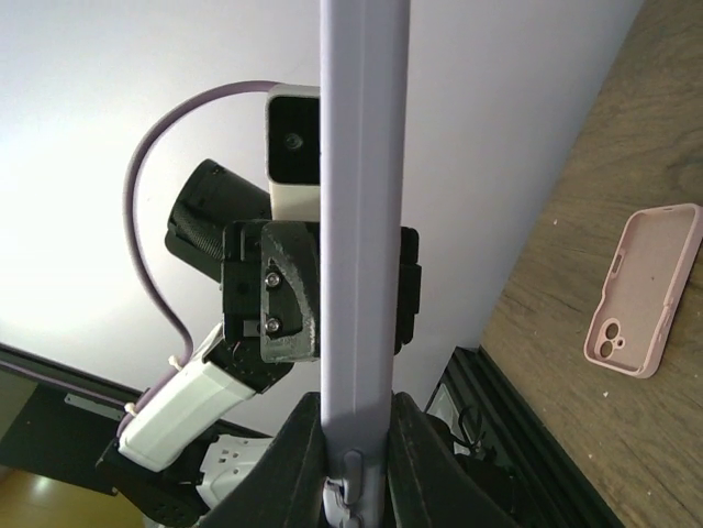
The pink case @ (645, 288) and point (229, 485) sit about 17.3in from each other.
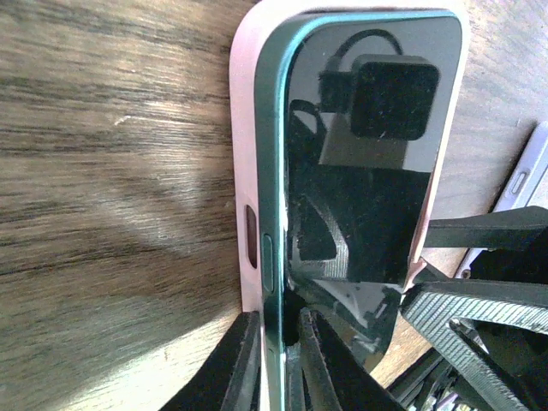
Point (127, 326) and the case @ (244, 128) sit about 2.1in from each other.
